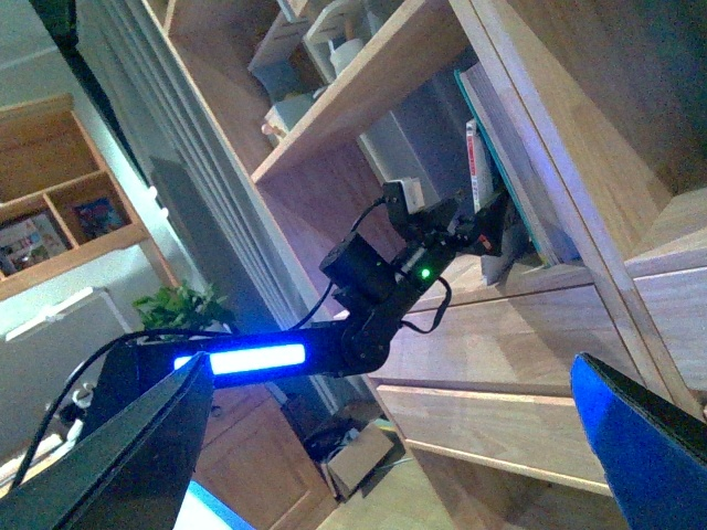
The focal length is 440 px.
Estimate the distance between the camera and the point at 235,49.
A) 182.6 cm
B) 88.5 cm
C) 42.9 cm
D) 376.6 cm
B)

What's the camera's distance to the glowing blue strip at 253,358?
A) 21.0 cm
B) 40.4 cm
B)

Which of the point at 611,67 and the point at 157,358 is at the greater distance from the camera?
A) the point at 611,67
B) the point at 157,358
A)

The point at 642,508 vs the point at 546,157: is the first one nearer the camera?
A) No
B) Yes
B)

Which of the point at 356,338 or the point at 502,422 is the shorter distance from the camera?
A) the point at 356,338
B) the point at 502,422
A)

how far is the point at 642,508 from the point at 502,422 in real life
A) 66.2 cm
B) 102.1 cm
A)

